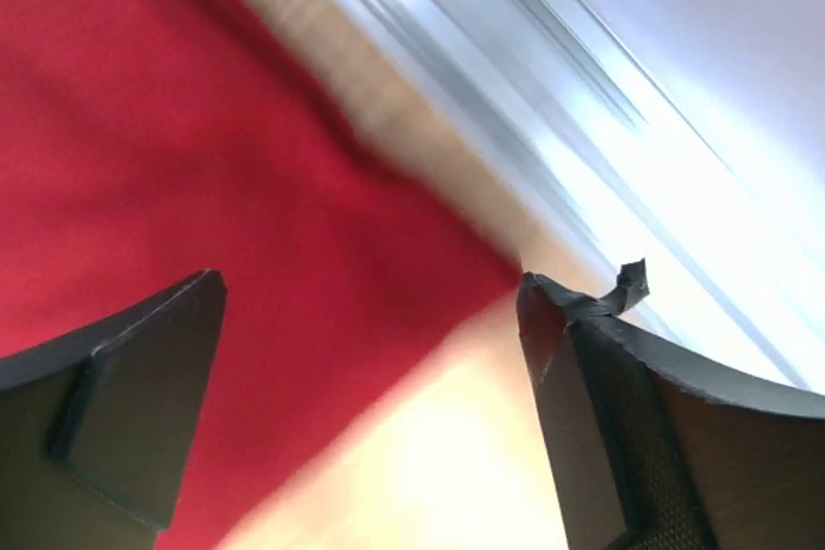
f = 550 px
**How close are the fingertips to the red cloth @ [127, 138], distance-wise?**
Looks like 142 mm.

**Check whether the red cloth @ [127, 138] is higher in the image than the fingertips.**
Yes.

